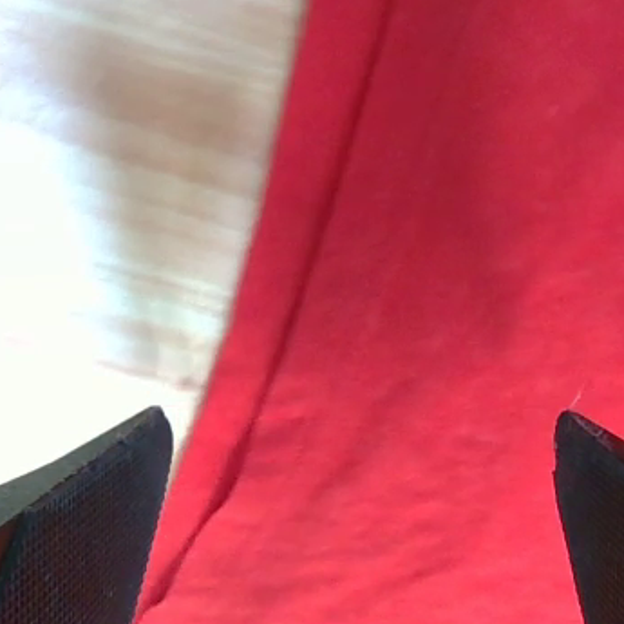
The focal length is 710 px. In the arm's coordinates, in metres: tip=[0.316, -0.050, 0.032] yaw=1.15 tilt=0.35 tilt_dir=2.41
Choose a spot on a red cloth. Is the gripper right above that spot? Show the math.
Red cloth: at (603, 165)
Spot straight below the gripper: (349, 373)
Offset right in the image ≈ 0.054 m
Offset up in the image ≈ 0.050 m
Image right, in the arm's axes = (cos(yaw), sin(yaw)) = (cos(1.15), sin(1.15)) = (0.408, 0.913)
Image up, in the arm's axes = (-sin(yaw), cos(yaw)) = (-0.913, 0.408)
Move = offset right * image right + offset up * image up = 0.054 * (0.408, 0.913) + 0.050 * (-0.913, 0.408) = (-0.024, 0.070) m
New position = tip + move = (0.316, -0.050) + (-0.024, 0.070) = (0.292, 0.020) m
Length of the move = sqrt((-0.024)^2 + 0.070^2) = 0.074 m
Lined up (within 0.02 m)? 0.074 >= 0.02, so no
